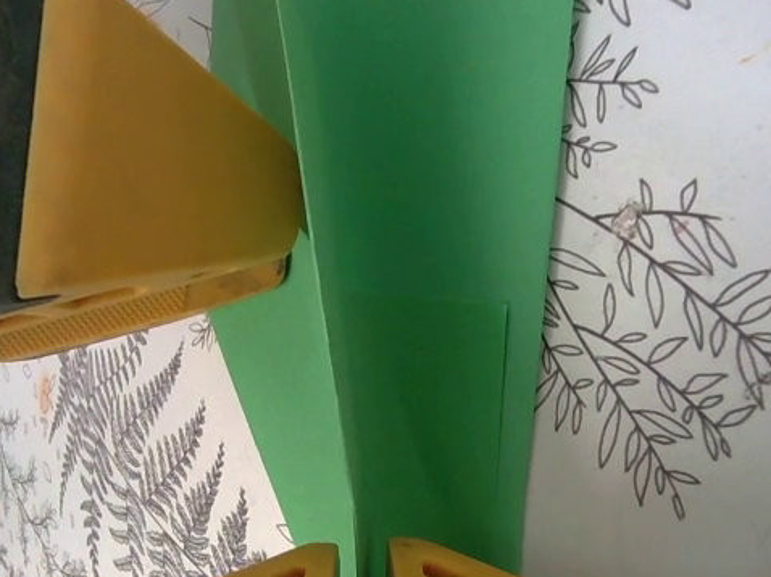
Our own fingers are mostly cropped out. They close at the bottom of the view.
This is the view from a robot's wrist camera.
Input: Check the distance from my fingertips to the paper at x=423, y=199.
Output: Measured from the fingertips, the paper at x=423, y=199 is 58 millimeters away.
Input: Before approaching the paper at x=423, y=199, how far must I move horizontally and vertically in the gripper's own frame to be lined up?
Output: The sideways and vertical offset from the gripper's axis to the paper at x=423, y=199 is 9 millimeters right and 48 millimeters up.
